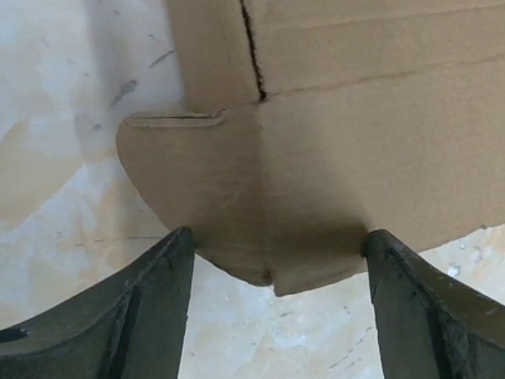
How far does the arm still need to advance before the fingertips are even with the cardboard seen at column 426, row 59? 42 millimetres
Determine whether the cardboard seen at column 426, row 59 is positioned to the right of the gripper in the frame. yes
